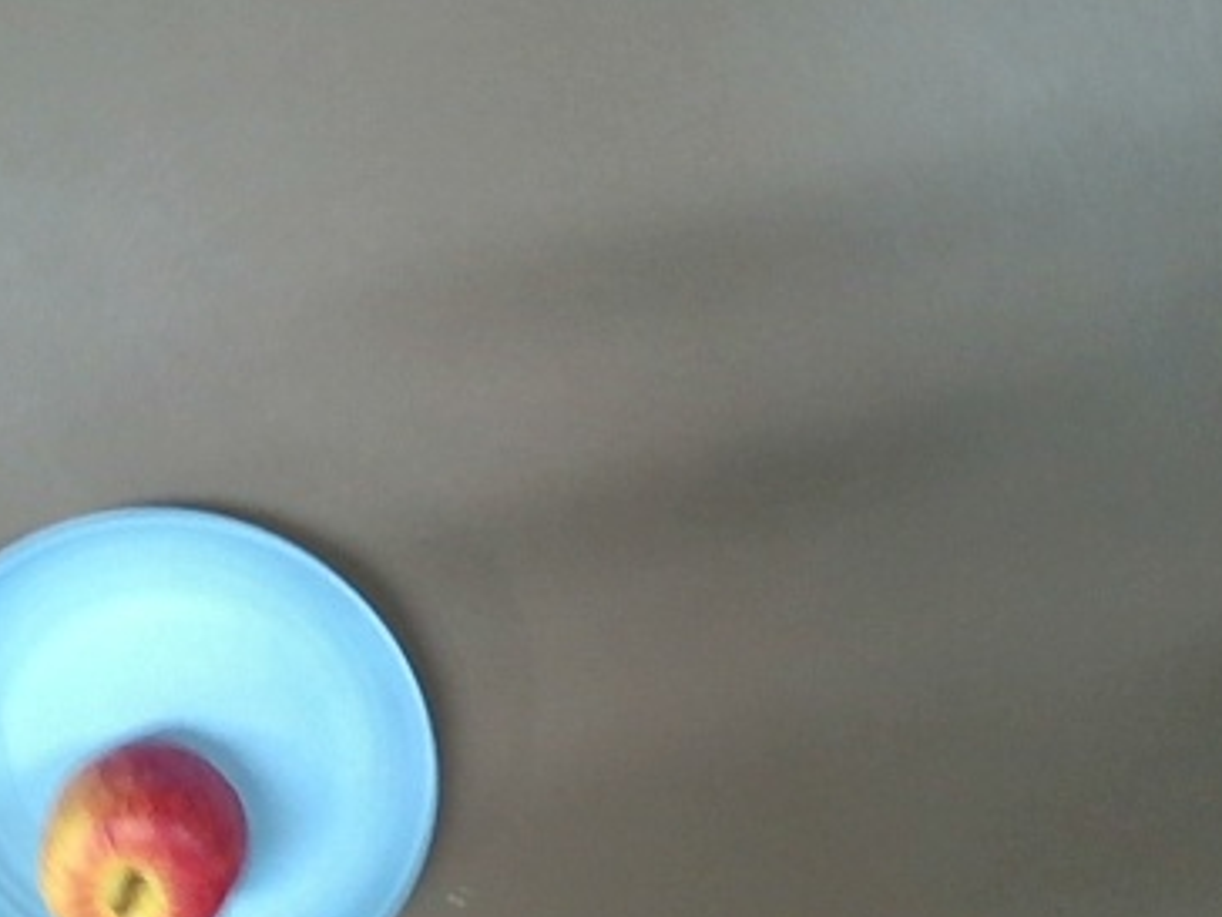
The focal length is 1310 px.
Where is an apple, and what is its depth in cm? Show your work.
Position in the image: (149, 827)
Edge pixels: (55, 805), (229, 892)
Size in pixels = sqrt((229 - 55)^2 + (892 - 805)^2) = 195 px
Real size ≈ 6.7 cm
Depth = focal length * real size / size in pixels = 1310 * 6.7 / 195 = 45.0 cm
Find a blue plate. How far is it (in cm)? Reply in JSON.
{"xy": [199, 633], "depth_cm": 48.3}
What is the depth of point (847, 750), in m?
0.51
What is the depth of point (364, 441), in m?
0.48
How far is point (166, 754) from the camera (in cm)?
46.4
